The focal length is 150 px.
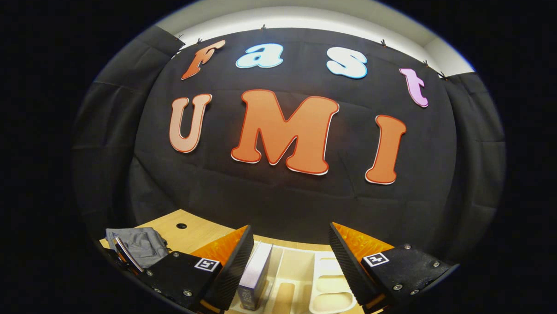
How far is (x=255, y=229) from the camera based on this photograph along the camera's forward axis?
57.7 cm

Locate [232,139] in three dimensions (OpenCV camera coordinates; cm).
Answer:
(-16.9, -7.5, 52.7)

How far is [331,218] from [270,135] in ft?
1.361

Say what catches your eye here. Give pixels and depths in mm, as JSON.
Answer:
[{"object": "white-edged book", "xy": [256, 275], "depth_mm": 154}]

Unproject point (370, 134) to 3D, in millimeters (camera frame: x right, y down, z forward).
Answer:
(316, -94, 442)

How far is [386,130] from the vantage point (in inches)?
16.89

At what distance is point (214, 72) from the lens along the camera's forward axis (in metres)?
0.541

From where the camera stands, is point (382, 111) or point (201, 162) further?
point (201, 162)

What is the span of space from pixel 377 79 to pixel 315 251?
71.6 centimetres

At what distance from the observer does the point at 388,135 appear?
429 mm

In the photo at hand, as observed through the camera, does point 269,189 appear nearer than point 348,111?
No

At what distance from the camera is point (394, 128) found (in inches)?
16.65

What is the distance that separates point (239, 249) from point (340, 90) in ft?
1.848

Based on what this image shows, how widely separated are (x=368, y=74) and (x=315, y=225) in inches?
28.91

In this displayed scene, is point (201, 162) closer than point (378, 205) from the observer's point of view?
No

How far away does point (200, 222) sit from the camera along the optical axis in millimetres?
586

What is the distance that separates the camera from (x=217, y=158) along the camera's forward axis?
0.548m

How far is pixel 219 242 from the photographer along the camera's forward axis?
0.320ft
